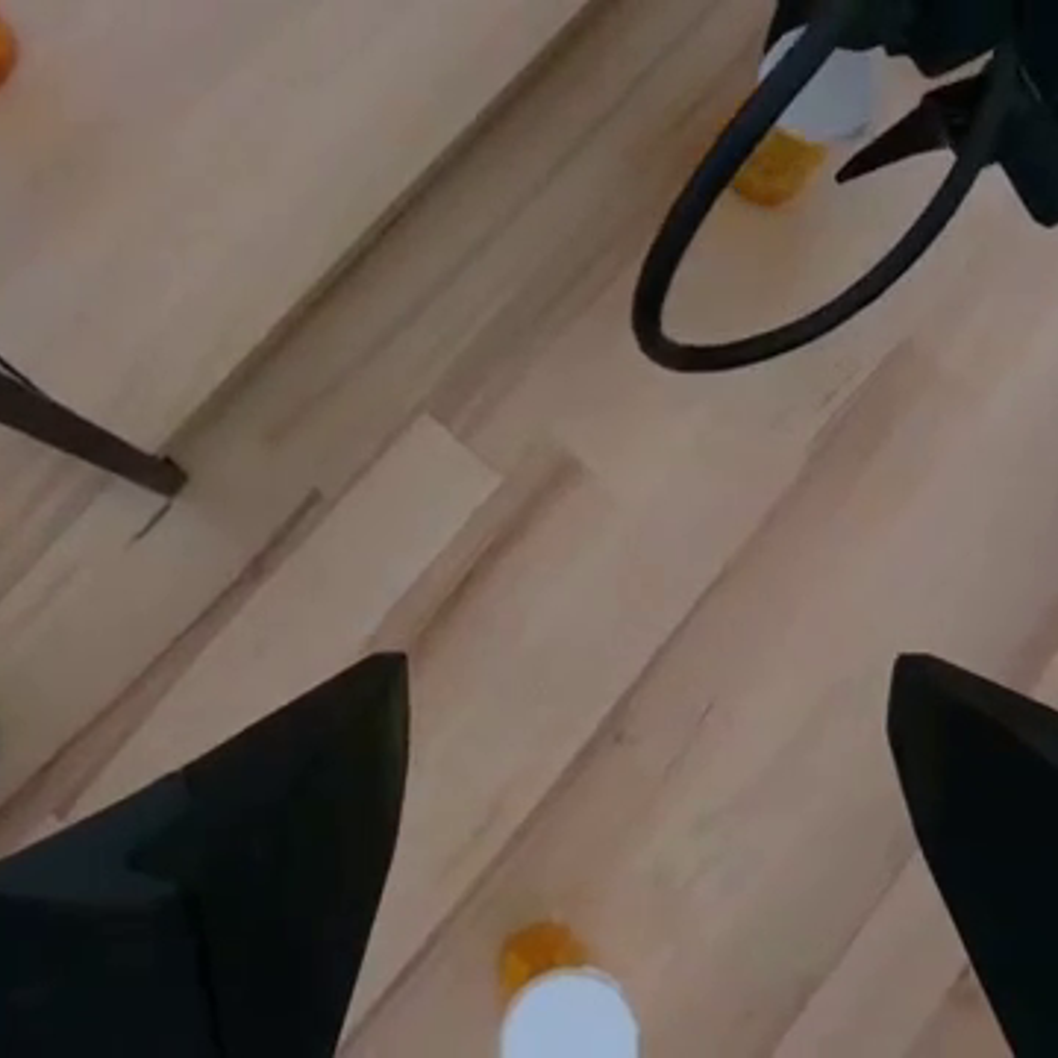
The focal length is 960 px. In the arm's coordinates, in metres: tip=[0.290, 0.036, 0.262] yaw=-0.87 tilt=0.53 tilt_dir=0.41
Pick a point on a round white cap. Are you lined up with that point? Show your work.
Round white cap: at (827, 116)
Going straight down, the gripper lands at: (492, 693)
Offset right in the image ~ 0.115 m
Offset up in the image ~ 0.209 m
Image right, in the arm's axes = (cos(yaw), sin(yaw)) = (cos(-0.87), sin(-0.87)) = (0.645, -0.764)
Image up, in the arm's axes = (-sin(yaw), cos(yaw)) = (0.764, 0.645)
Move = offset right * image right + offset up * image up = 0.115 * (0.645, -0.764) + 0.209 * (0.764, 0.645) = (0.234, 0.047) m
Goal = tip + move = (0.290, 0.036) + (0.234, 0.047) = (0.524, 0.083) m
Length of the move = sqrt(0.234**2 + 0.047**2) = 0.239 m
Lined up (within 0.02 m)? 0.239 >= 0.02, so no
